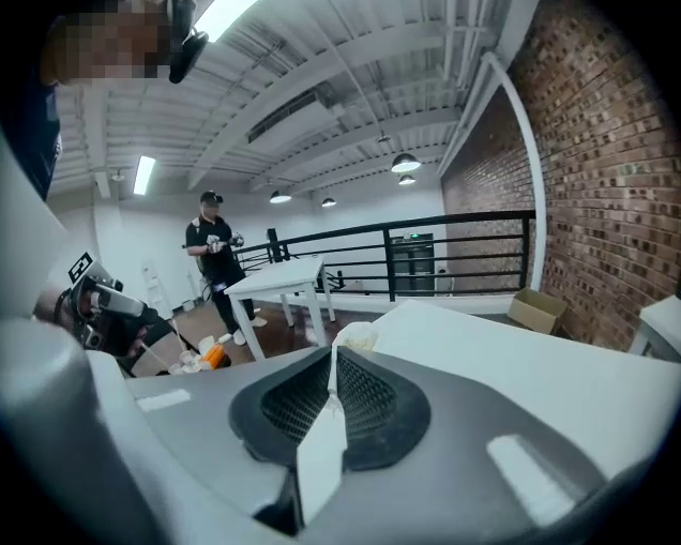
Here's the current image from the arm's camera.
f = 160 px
Compared with the spot at pixel <449, 162>, is the spot at pixel <465, 139> farther from the camera? (yes/no)
No.
Compared with the spot at pixel <255, 203>, is the spot at pixel <286, 168> farther from the camera? (yes/no)
No.
Compared with the spot at pixel <367, 313>, is the spot at pixel <441, 147> farther from the camera? (yes/no)
Yes.
Range to the spot at pixel <272, 320>, in feet? Just the number.
6.2
Length of the straight line joining the spot at pixel <465, 139> and the spot at pixel <367, 313>, in feet? Just the number.
10.6
